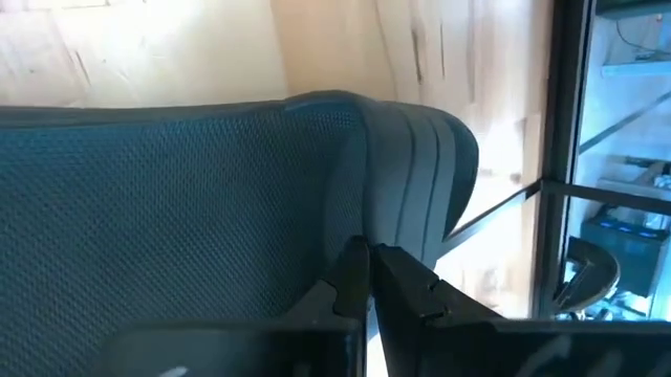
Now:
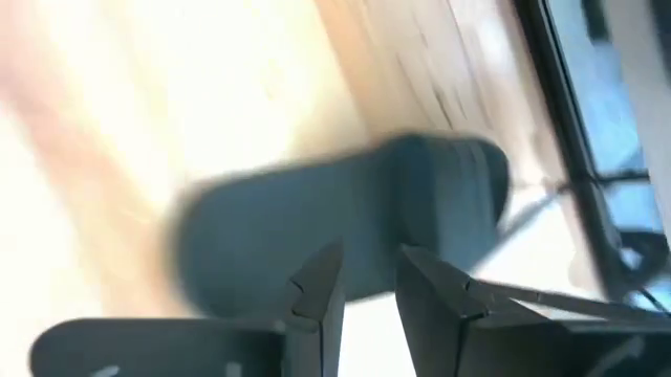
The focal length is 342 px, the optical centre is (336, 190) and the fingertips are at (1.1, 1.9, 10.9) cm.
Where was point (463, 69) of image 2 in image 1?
[464, 6]
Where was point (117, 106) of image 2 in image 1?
out of view
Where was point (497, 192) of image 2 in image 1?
[459, 189]
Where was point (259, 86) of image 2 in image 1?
out of view
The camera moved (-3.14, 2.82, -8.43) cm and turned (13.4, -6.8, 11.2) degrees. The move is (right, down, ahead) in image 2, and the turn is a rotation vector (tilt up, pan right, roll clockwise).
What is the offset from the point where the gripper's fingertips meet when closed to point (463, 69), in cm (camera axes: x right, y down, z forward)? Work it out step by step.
Match in image 1: (464, 6)
Lens distortion: small
With the camera's turn undone = (464, 6) rotated by (-13.4, 6.8, -11.2) degrees = (468, 70)
Disparity in x = 468 - 463 = 5 px, too small to triangulate
Depth by eye ≈ 29.6 cm
Right of the camera ≈ 11.1 cm
Down from the camera ≈ -10.6 cm
Offset = (right, down, depth) - fingertips = (11.1, -10.6, 29.6) - (1.1, 1.9, 10.9) = (10.0, -12.5, 18.7) cm
Between the fingers? no
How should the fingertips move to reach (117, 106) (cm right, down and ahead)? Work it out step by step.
Match in image 1: out of view, so can't triangulate
Depth by eye ≈ 16.8 cm
Right of the camera ≈ -10.9 cm
Down from the camera ≈ -4.2 cm
Offset = (right, down, depth) - fingertips = (-10.9, -4.2, 16.8) - (1.1, 1.9, 10.9) = (-12.0, -6.1, 5.9) cm
Between the fingers? no
